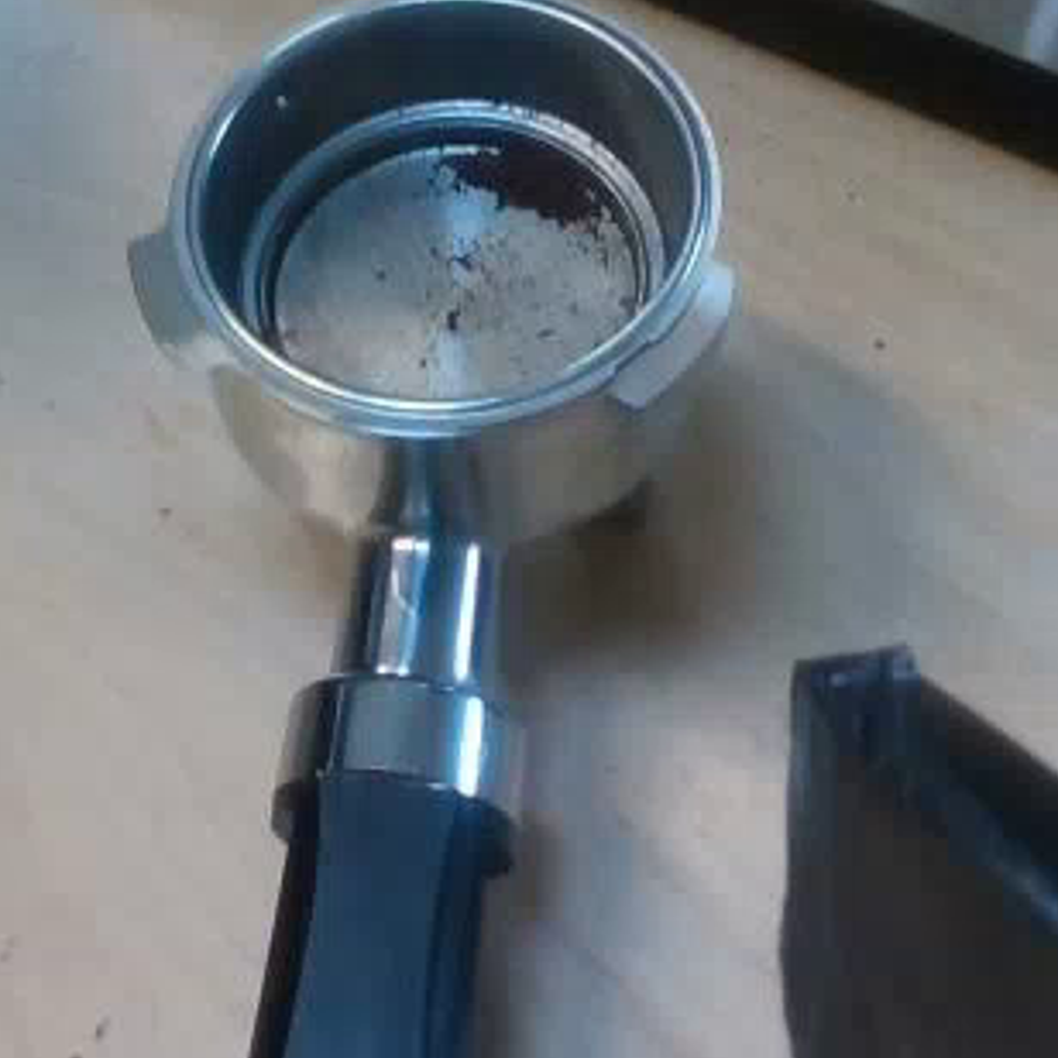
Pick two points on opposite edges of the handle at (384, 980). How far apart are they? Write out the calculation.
Actual span: about 2.1 cm
Endpoints: (269, 964), (473, 993)
Apparent span = sqrt((473 - 269)^2 + (993 - 964)^2) = 206 px
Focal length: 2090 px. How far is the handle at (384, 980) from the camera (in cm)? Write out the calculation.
Distance from the camera = focal length * actual span / apparent span = 2090 * 2.1 / 206 = 21.3 cm
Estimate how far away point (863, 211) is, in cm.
30.5
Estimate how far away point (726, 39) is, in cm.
33.0
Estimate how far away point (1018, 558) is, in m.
0.27
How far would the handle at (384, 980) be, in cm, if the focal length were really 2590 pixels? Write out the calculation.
Distance from the camera = focal length * actual span / apparent span = 2590 * 2.1 / 206 = 26.4 cm
